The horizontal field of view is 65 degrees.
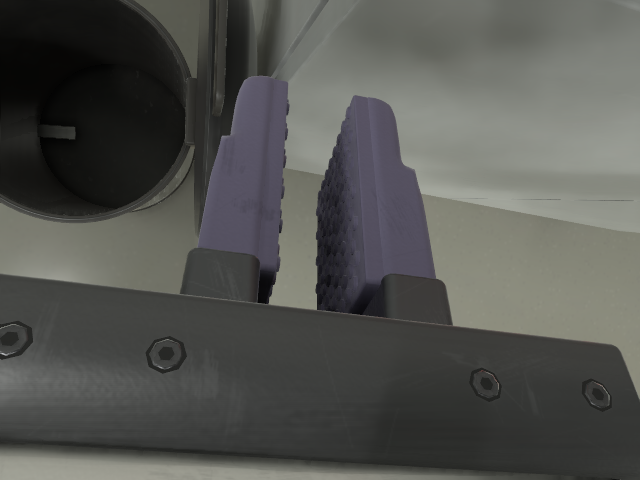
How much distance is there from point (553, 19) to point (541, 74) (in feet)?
0.165

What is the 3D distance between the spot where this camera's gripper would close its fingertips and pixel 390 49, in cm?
8.8

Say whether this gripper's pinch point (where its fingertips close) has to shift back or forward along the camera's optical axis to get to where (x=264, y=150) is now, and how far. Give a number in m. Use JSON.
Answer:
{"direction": "back", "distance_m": 0.033}

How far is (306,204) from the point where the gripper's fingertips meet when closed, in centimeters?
80.4

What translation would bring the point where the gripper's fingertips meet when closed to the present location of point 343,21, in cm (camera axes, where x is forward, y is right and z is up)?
(4.6, 1.2, 5.3)

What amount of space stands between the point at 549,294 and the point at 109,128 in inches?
36.78

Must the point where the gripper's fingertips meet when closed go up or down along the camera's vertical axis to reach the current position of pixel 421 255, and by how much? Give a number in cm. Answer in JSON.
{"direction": "down", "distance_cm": 2.7}

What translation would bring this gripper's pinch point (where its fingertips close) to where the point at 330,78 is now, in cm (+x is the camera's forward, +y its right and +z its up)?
(12.0, 0.9, 5.7)

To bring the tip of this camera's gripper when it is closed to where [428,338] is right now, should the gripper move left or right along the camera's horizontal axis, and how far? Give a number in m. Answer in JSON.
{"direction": "right", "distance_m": 0.020}

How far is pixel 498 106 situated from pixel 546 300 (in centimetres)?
94.4

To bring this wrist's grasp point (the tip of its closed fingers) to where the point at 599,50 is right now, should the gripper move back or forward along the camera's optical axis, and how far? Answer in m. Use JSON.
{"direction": "forward", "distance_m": 0.034}

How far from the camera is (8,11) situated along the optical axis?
1.710ft

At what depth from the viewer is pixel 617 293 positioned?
1125 mm

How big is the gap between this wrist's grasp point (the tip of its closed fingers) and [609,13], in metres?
0.093

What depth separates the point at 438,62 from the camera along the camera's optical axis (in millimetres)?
200

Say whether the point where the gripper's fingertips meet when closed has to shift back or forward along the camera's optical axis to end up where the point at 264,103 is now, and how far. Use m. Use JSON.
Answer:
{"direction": "back", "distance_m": 0.024}

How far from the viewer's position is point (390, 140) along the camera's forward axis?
0.108 m

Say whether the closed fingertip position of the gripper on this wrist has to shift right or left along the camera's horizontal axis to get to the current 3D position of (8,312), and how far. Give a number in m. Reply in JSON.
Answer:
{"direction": "left", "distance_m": 0.034}

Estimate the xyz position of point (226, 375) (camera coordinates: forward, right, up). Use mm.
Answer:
(62, -12, -17)

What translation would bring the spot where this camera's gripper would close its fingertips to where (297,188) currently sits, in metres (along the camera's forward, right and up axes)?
(0.795, -0.038, 0.072)
